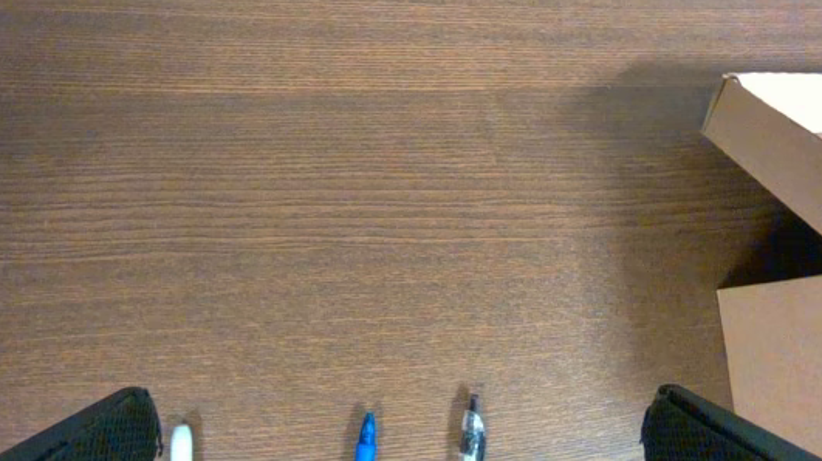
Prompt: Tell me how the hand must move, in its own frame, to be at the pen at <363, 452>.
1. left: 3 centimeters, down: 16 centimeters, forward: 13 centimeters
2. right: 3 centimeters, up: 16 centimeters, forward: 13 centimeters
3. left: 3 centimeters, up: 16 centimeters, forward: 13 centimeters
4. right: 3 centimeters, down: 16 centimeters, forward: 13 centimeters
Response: 1

